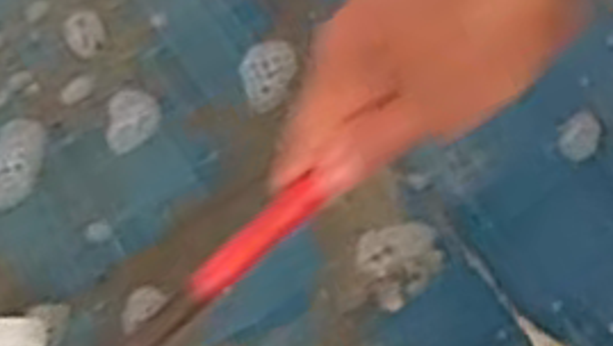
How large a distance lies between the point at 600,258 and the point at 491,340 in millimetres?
56

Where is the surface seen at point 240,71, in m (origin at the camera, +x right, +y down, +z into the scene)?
(-0.028, -0.042, 0.586)

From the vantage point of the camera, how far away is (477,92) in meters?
0.43

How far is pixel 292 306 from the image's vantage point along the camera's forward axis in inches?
21.76

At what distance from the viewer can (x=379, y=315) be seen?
1.818ft

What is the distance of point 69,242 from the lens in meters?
0.56

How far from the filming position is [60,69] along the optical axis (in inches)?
22.93

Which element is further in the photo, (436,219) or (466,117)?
(436,219)

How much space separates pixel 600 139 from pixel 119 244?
20.1 cm

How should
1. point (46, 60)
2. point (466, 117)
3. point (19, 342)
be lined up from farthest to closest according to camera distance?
point (46, 60) > point (19, 342) > point (466, 117)

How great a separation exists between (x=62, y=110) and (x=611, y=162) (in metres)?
0.23

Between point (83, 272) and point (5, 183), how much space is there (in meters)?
0.05

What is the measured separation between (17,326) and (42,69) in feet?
0.38

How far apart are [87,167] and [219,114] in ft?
0.19

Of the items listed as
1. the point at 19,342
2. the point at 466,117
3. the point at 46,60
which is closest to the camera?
the point at 466,117

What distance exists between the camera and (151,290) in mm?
552

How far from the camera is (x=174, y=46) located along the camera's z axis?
589 mm

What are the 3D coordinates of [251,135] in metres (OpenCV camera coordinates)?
(-0.022, -0.015, 0.576)

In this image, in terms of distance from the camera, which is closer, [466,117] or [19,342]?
[466,117]

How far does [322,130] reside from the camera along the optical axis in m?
0.47

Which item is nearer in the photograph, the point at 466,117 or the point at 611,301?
the point at 466,117

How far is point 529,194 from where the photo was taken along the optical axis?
0.58 meters

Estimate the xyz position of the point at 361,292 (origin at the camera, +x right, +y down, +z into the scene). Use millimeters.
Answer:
(21, 47, 557)
